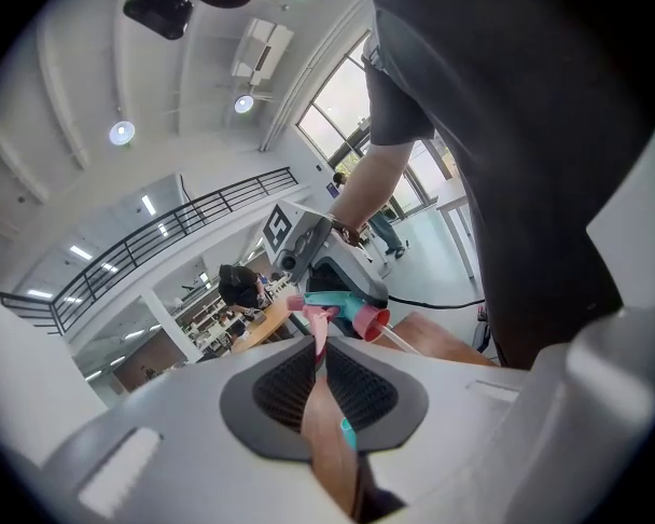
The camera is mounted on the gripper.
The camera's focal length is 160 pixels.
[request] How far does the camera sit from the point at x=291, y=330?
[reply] about 2.64 m
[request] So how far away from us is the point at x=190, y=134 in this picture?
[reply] about 2.88 m
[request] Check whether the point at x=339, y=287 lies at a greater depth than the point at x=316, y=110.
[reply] no
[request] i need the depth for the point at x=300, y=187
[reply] about 4.59 m
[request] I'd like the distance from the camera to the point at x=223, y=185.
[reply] about 3.52 m
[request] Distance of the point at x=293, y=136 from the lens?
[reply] about 4.02 m
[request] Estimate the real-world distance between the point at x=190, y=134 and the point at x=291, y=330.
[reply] about 5.69 m
